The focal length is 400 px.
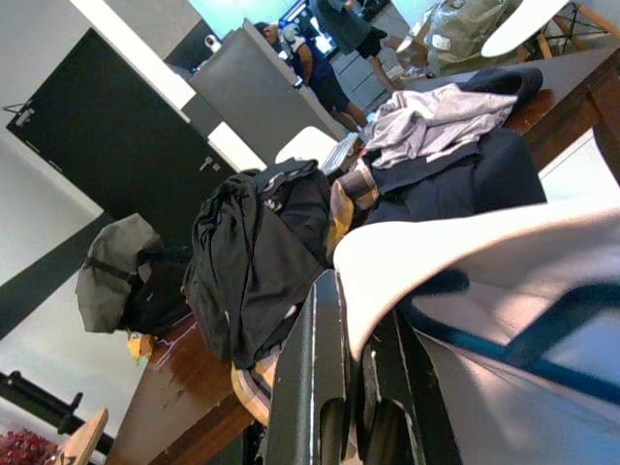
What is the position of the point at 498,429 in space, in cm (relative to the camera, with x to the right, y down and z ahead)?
(3.9, 4.1, 8.3)

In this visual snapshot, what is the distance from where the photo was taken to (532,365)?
0.088 metres

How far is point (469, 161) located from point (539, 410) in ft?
1.726

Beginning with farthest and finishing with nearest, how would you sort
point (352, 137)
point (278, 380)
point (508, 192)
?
point (352, 137), point (508, 192), point (278, 380)

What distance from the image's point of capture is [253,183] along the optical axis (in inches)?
28.39

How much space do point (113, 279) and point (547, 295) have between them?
1.101 m

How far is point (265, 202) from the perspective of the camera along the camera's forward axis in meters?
0.679

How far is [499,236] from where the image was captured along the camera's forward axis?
2.50 inches

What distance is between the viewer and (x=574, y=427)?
3.13 inches

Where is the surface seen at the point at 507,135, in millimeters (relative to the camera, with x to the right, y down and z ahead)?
(270, -136, 546)

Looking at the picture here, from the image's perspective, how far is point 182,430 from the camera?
63.4 centimetres

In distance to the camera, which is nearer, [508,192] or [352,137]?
[508,192]

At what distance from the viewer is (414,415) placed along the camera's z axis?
6.2 centimetres

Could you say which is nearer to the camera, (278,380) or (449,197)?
(278,380)

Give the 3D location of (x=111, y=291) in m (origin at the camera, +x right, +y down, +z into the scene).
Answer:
(-0.515, 0.149, 1.014)

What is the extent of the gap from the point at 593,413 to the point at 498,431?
0.019m

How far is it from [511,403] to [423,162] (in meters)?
0.576

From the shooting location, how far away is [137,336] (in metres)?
1.098

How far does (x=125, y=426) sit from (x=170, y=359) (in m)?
0.158

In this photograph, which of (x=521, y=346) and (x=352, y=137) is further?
(x=352, y=137)

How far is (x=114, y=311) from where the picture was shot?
1004 millimetres

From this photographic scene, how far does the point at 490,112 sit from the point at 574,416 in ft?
1.923

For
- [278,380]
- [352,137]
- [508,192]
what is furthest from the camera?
[352,137]
